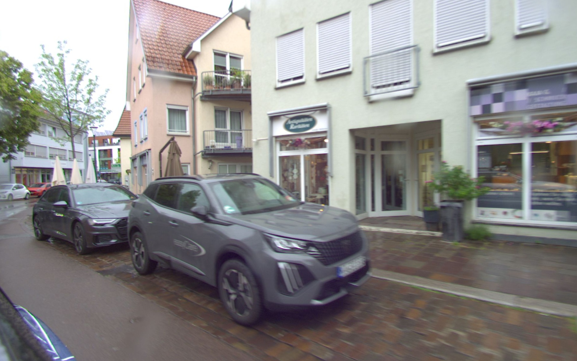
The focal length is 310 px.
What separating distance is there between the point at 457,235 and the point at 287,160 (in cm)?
594

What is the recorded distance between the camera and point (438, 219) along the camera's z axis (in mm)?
6604

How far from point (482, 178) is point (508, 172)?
3.98 meters

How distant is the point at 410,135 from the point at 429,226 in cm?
310

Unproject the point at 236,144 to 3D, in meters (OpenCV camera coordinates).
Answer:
(-2.52, -1.71, 14.74)

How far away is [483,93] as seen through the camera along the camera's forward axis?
232 inches

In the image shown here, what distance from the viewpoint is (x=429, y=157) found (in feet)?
32.2

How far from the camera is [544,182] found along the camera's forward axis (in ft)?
32.0

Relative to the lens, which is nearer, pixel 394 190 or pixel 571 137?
pixel 571 137

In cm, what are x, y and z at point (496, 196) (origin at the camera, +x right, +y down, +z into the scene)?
(407, 31, 603)

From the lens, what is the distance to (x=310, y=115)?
26.1 ft

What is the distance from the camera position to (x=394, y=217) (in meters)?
8.84

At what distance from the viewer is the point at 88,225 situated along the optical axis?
6.23 metres

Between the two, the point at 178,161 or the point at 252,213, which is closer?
the point at 252,213

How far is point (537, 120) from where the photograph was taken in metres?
5.47

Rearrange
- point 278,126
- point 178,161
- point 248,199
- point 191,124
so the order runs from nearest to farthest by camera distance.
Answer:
point 248,199 < point 278,126 < point 178,161 < point 191,124

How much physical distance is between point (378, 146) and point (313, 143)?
2.03 metres

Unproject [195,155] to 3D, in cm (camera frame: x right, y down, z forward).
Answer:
(-467, -123, 1520)

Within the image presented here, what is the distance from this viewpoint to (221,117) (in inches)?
628

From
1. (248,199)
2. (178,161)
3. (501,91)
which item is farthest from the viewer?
(178,161)

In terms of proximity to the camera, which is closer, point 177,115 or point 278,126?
point 278,126

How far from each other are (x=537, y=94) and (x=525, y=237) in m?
2.50

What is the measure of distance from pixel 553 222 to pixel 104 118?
13.8 m
